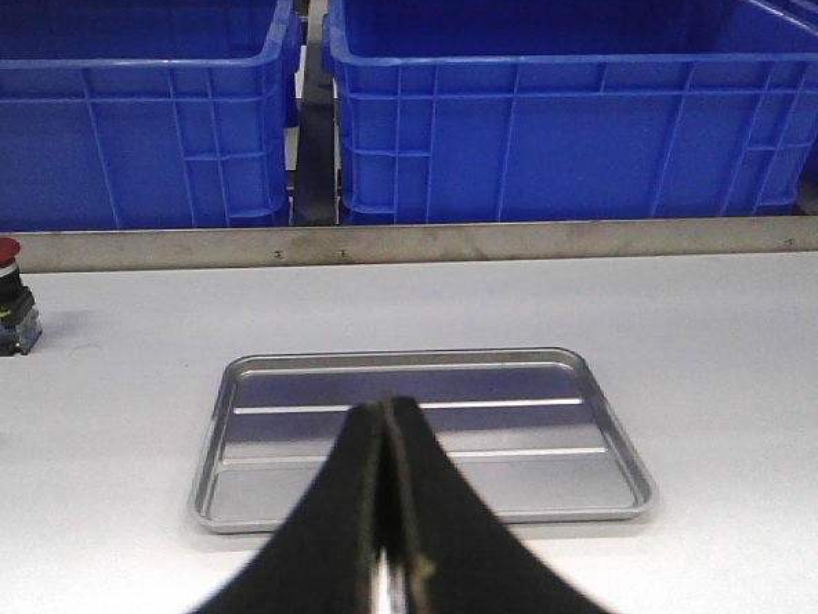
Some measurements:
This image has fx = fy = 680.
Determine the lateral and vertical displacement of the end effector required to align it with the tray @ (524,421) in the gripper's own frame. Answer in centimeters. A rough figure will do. right by 9 centimeters, down by 16 centimeters
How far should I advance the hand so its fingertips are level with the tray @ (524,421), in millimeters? 254 millimeters
